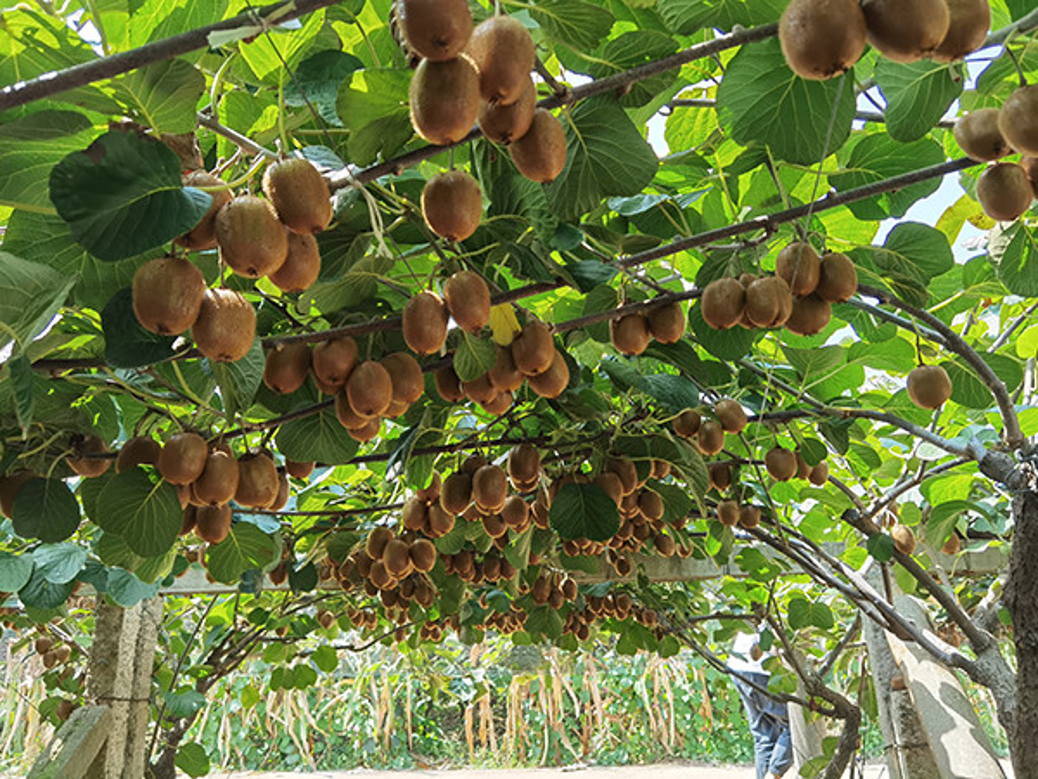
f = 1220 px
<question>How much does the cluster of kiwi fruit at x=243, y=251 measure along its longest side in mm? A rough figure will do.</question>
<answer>Roughly 171 millimeters.</answer>
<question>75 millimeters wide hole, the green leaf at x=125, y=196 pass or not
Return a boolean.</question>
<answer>False</answer>
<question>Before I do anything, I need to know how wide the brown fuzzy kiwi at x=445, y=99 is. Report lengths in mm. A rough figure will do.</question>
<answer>Roughly 46 millimeters.</answer>
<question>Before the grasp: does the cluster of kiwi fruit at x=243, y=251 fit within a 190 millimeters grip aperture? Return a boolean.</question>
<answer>True</answer>
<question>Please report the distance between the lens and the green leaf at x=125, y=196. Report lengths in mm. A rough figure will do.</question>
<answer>Roughly 864 millimeters.</answer>
